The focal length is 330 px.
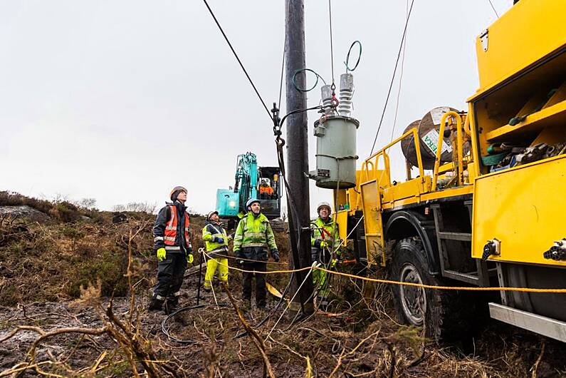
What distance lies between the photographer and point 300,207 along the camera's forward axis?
4219 mm

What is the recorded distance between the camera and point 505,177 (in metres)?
2.44

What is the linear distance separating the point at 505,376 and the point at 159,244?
4.69 meters

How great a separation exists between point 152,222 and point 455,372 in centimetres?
1257

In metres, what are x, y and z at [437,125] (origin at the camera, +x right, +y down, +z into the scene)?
(2.14, -0.87, 4.64)

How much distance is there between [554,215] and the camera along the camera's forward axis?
2.04m

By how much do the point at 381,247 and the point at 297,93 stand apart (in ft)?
7.79

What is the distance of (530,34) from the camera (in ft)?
7.70

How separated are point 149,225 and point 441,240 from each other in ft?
36.3

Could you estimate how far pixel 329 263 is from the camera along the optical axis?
4.15 meters

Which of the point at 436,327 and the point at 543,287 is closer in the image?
the point at 543,287

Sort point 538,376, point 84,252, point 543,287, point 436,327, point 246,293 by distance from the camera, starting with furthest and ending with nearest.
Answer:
point 84,252, point 246,293, point 436,327, point 538,376, point 543,287

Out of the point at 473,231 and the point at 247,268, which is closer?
the point at 473,231

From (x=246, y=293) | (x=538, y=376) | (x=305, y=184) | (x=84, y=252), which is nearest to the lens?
(x=538, y=376)

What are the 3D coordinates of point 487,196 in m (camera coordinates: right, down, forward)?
(1.60, 0.06, 2.61)

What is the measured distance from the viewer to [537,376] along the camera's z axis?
267 cm

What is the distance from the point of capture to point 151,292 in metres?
6.91

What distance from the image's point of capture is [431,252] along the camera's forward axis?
340cm

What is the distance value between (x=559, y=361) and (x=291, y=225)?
2.76 meters

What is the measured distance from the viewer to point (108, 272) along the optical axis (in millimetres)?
6891

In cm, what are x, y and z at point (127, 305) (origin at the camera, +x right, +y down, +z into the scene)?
(-280, 209, 600)

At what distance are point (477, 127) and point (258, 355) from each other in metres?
2.78

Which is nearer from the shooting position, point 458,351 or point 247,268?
point 458,351
